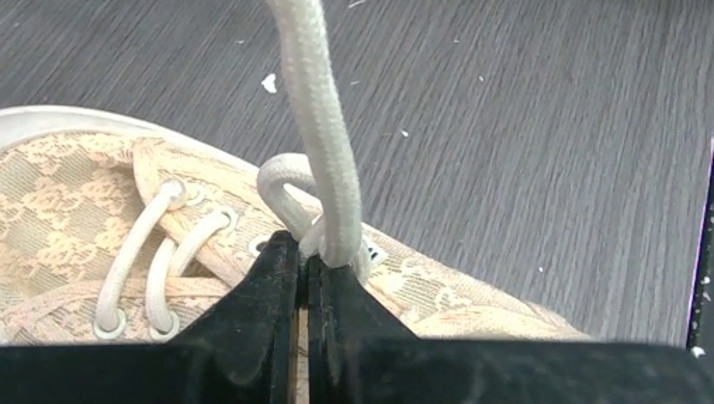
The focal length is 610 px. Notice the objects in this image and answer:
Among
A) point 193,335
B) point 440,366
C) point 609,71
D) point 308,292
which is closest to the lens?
point 440,366

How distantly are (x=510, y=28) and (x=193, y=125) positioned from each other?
16.1cm

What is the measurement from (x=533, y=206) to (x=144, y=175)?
0.155 m

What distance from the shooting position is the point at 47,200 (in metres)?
0.181

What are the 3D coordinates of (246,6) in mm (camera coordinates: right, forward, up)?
(-53, 283, 93)

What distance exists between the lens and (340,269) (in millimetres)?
118

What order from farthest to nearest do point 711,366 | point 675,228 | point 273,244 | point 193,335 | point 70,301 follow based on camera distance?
1. point 675,228
2. point 711,366
3. point 70,301
4. point 273,244
5. point 193,335

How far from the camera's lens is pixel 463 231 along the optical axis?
24.5 cm

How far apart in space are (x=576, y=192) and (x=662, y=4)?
133mm

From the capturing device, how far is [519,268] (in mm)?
241

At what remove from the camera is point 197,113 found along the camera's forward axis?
252 millimetres

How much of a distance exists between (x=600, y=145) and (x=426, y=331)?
6.23 inches

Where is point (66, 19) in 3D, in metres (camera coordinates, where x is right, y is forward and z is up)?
(-0.133, 0.266, 0.084)

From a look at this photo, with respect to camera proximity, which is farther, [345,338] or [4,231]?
[4,231]

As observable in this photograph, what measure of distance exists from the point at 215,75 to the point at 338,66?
0.055 metres

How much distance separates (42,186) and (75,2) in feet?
0.428

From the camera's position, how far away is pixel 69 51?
0.844ft

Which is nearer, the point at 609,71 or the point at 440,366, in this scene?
the point at 440,366

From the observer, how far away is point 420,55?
28.3cm

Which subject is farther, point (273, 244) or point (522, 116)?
point (522, 116)

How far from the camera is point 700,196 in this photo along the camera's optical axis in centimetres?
26.9

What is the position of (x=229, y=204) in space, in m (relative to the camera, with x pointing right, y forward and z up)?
(-0.038, 0.179, -0.001)

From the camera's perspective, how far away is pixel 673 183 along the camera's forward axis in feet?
0.885
